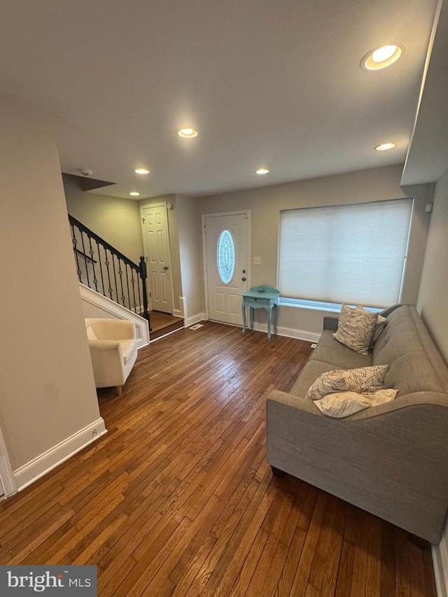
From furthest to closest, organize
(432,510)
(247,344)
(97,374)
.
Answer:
(247,344), (97,374), (432,510)

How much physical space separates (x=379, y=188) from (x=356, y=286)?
128 centimetres

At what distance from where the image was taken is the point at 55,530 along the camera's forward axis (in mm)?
1357

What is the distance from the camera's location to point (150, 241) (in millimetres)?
4883

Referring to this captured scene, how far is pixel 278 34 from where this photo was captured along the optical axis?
40.9 inches

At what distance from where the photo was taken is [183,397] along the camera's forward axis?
8.31ft

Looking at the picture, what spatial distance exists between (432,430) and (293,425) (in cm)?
64

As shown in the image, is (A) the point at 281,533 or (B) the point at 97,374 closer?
(A) the point at 281,533

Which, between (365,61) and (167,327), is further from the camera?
(167,327)

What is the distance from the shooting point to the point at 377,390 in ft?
4.77

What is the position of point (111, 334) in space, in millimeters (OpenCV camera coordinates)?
(-1370, 444, 2928)

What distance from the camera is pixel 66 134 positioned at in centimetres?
187

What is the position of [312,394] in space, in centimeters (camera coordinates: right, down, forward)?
(54, 58, 146)

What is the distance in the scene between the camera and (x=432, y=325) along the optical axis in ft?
6.44

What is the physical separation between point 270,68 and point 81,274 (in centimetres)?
380

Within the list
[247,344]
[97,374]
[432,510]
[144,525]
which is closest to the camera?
[432,510]

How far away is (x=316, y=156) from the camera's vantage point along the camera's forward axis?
2506 mm

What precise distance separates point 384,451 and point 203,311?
4132 millimetres

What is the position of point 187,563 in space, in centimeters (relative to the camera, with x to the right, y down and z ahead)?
(-18, 132, 120)

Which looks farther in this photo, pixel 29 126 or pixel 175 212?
pixel 175 212

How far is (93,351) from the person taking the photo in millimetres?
2361

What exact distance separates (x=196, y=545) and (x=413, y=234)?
3.62 m

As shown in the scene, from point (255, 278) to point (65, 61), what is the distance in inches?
137
